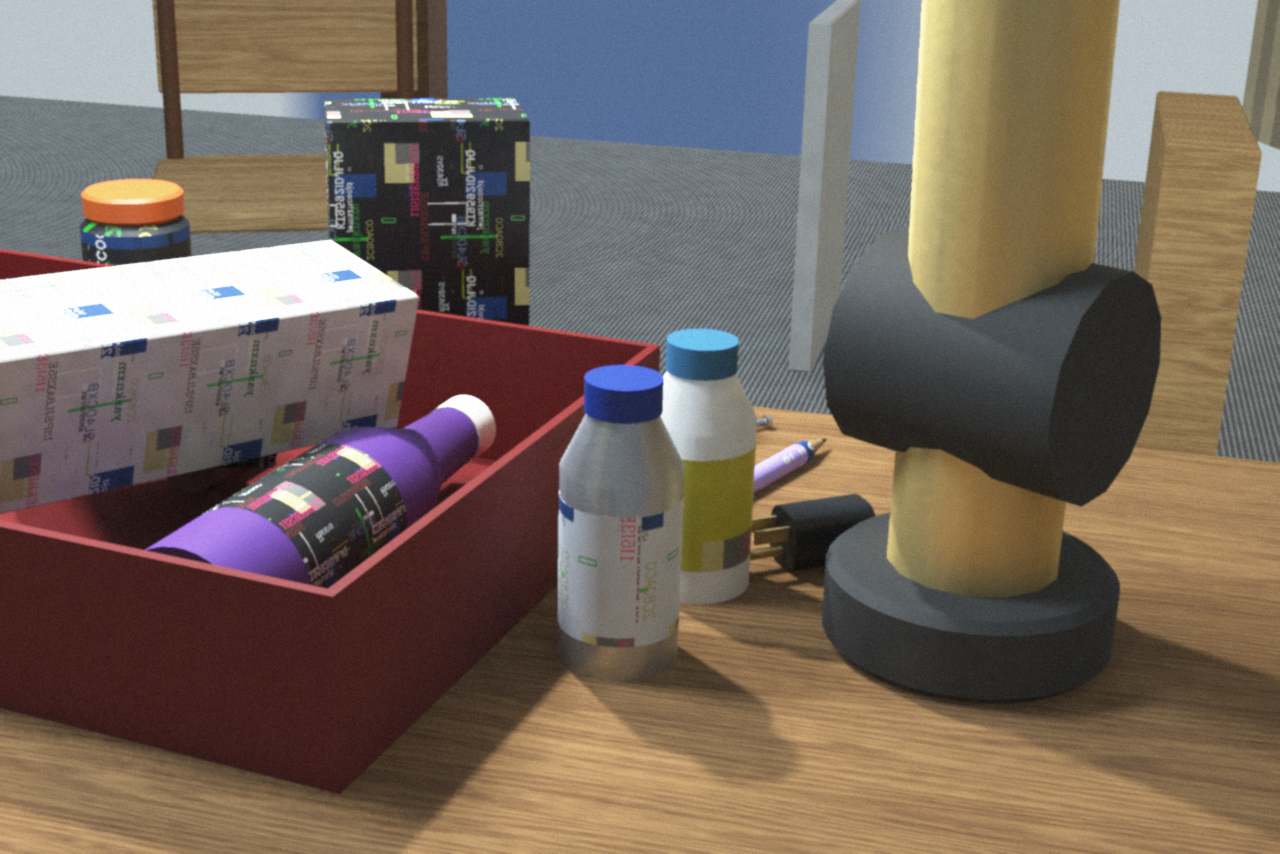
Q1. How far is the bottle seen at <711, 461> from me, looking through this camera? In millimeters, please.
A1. Around 728 millimeters

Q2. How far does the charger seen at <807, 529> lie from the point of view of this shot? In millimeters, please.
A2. Around 772 millimeters

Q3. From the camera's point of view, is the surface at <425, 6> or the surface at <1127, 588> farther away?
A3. The surface at <425, 6>

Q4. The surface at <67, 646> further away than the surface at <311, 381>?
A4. No

